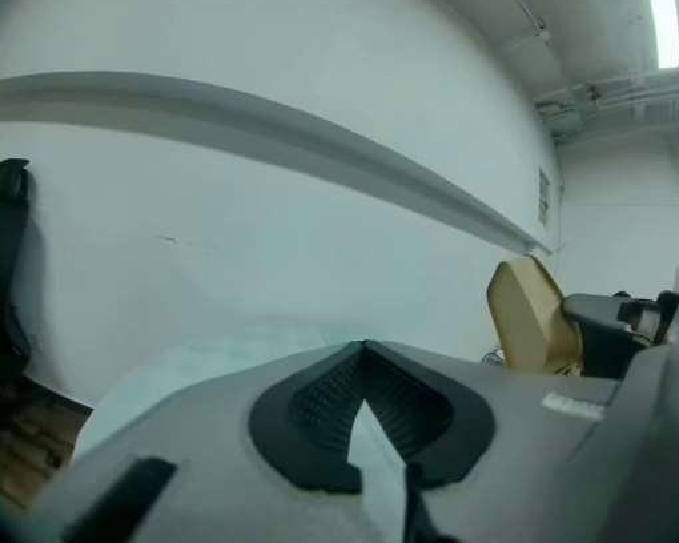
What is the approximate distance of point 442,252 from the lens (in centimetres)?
110.5

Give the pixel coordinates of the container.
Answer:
[526, 313]

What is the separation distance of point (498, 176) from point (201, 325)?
1794 millimetres

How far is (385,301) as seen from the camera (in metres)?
0.994

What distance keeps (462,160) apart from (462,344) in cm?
129.1

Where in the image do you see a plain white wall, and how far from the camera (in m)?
[257,214], 0.708 m

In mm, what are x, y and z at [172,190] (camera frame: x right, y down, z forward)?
(-605, -270, 574)

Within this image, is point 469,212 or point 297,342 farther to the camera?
point 469,212

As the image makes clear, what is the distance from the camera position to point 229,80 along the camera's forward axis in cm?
43.1

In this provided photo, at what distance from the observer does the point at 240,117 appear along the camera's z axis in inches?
23.71

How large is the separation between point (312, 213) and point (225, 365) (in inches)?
23.66

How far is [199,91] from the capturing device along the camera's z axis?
445mm

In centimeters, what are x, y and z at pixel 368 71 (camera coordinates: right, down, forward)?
(10.5, -80.8, 57.7)

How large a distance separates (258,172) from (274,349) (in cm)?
62.4

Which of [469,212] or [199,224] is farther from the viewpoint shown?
[469,212]

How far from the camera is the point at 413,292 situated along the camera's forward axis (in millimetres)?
1059

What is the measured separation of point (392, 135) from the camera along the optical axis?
0.675 meters

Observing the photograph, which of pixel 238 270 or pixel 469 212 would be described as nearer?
pixel 238 270

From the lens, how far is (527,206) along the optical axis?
1225 millimetres
